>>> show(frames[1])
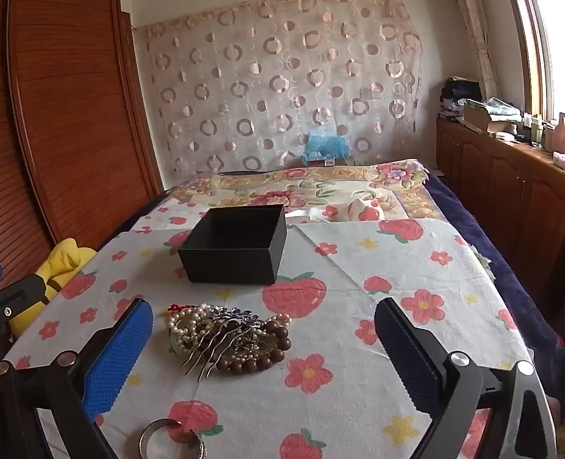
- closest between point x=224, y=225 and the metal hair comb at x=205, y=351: The metal hair comb at x=205, y=351
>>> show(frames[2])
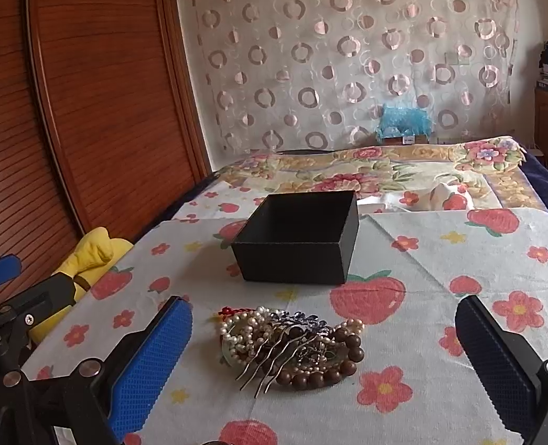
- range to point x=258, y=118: 89 inches
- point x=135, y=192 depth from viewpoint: 45 inches
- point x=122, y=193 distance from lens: 42 inches
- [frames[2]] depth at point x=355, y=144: 84 inches
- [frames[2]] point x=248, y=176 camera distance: 56 inches
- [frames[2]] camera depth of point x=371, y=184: 47 inches
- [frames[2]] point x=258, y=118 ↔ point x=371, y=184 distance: 52 inches
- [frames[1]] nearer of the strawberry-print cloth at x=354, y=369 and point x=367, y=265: The strawberry-print cloth at x=354, y=369
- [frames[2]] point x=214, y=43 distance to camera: 81 inches
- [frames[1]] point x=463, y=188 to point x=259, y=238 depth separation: 46 inches
